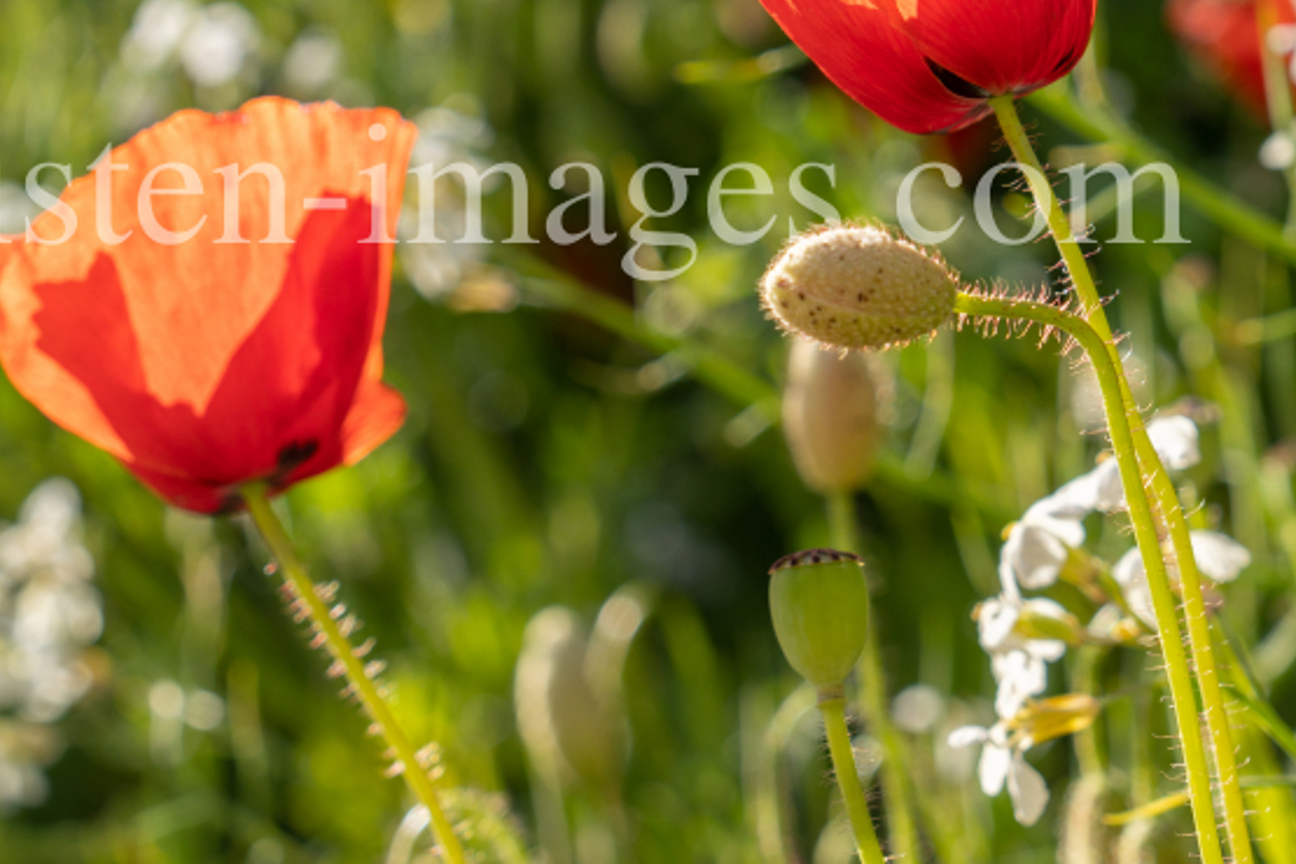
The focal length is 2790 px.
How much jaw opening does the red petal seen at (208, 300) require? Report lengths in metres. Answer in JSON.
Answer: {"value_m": 0.044}
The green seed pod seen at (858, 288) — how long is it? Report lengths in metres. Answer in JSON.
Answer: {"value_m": 0.019}
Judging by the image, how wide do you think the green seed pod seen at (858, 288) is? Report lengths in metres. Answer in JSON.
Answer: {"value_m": 0.012}
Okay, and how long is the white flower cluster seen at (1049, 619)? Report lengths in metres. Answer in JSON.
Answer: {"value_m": 0.050}
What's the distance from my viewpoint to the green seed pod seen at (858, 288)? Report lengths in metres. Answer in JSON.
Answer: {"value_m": 0.271}
